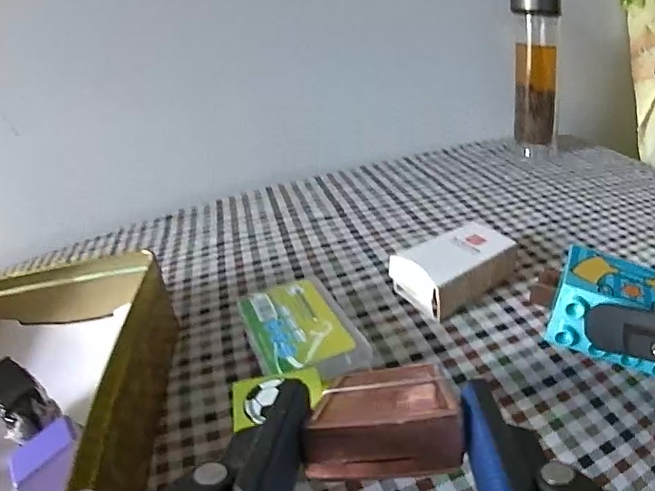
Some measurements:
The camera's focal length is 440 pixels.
Which side of the brick at 578,295 would you tap to send it away from the middle of the picture, right or left?
Answer: left
Suppose a toy car drives from the white carton at 455,271 straight to the photo's left side. Does it have to cross the middle of the photo?
Answer: yes
